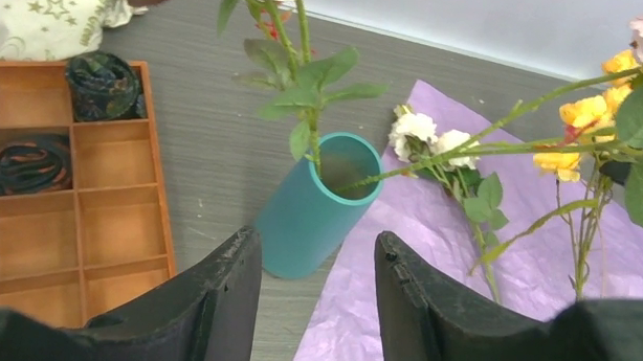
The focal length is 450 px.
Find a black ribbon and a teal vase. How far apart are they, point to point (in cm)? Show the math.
Black ribbon: pixel (28, 167), depth ≈ 44.8 cm
Teal vase: pixel (309, 216), depth ≈ 40.8 cm
Gap in the image plane ≈ 28.5 cm
Depth gap = 44.8 - 40.8 = 4.0 cm
Total distance = √(gap in the image plane² + depth gap²) = √(28.5² + 4.0²) = 28.8 cm
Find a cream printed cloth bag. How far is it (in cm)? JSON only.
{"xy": [25, 6], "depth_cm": 51.5}
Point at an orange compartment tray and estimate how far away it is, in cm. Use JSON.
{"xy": [50, 254], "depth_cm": 48.0}
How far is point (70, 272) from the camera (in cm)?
44.1
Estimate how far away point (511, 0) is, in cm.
77.5
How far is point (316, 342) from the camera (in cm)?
52.9
